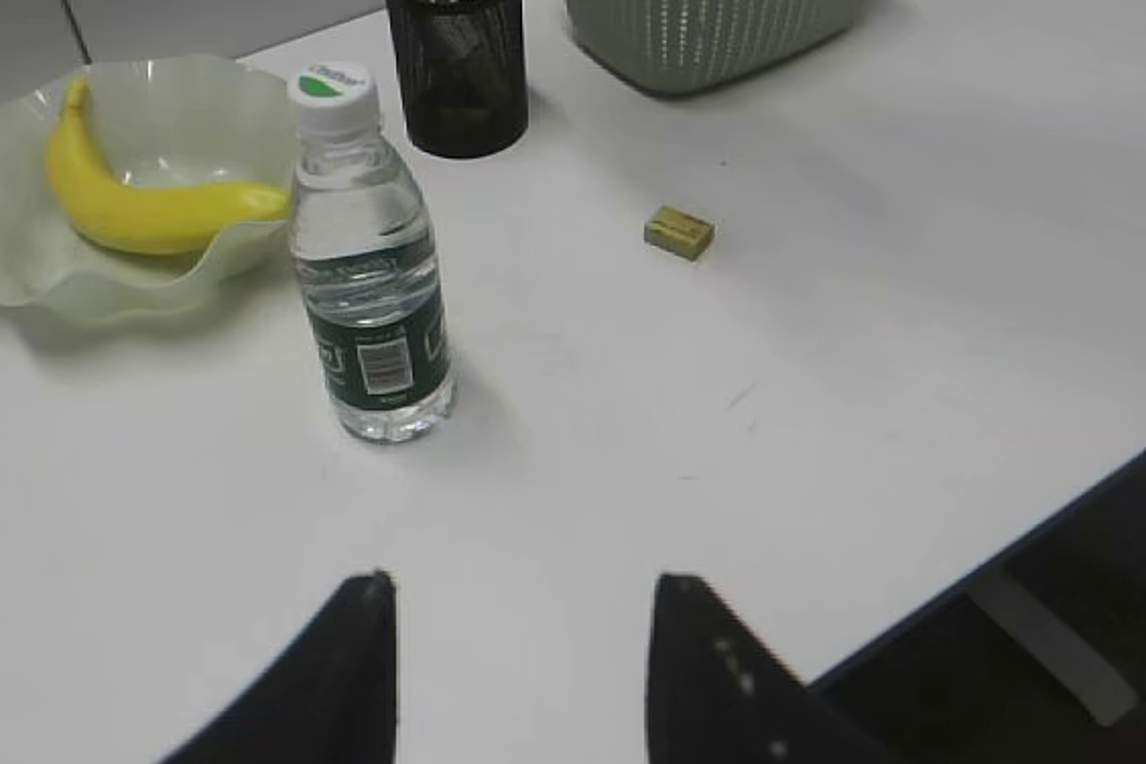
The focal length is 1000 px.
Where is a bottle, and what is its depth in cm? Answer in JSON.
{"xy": [358, 226], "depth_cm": 36.5}
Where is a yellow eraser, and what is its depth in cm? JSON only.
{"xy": [673, 230], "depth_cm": 52.6}
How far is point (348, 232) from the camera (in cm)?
36.5
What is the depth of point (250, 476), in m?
0.45
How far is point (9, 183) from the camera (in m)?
0.56
